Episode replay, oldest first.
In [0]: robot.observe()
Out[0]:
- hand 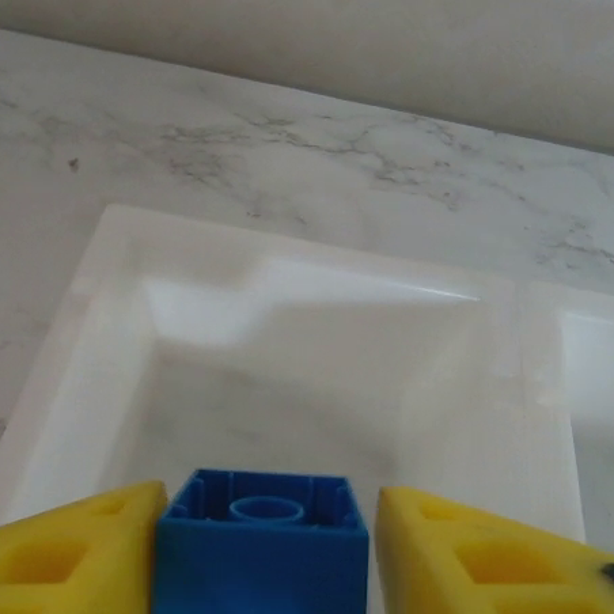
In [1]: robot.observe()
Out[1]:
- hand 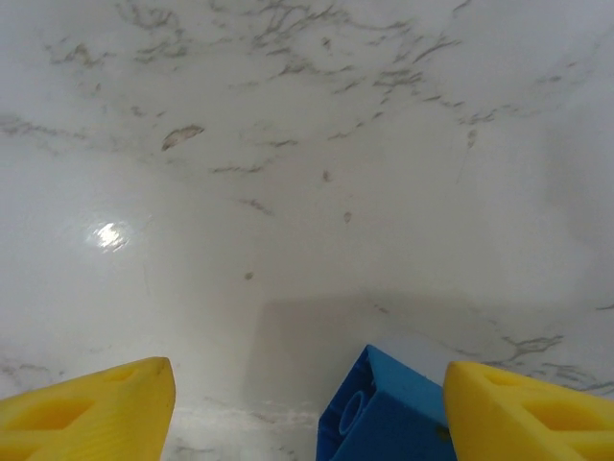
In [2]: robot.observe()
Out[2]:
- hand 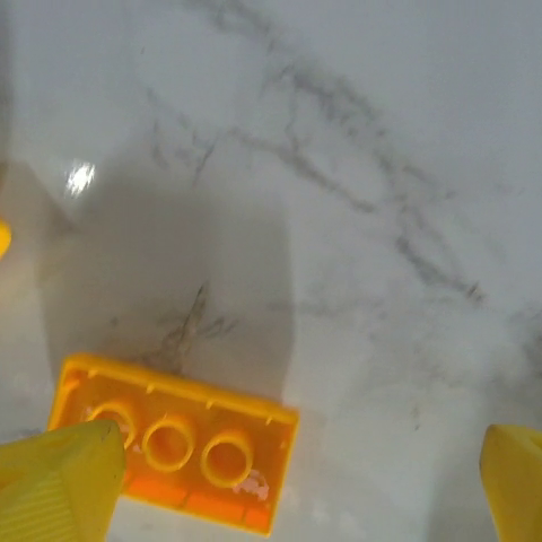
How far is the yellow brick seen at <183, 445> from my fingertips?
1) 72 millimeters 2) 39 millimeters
2) 39 millimeters

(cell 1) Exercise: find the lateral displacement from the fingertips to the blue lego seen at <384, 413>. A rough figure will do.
19 millimeters to the right

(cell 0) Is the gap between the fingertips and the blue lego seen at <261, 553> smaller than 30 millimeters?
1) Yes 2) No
1) Yes

